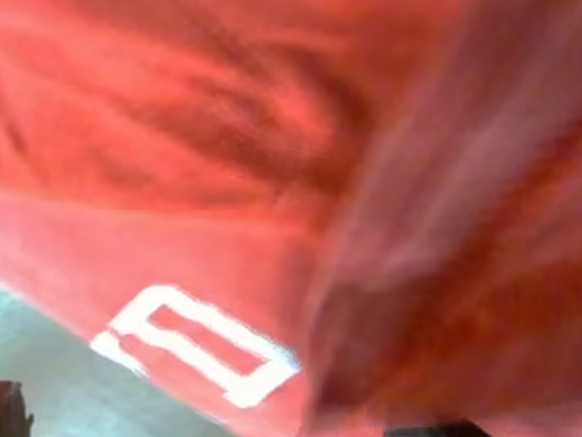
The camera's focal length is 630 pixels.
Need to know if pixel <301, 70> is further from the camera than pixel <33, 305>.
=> no
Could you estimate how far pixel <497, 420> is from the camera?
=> 12.0 centimeters
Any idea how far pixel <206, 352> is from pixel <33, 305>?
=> 5.8 centimeters
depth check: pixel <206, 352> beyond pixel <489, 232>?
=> yes
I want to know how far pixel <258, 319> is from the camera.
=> 13.5 centimeters
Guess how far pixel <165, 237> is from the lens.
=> 13.7 centimeters
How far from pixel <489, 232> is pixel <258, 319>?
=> 5.1 centimeters
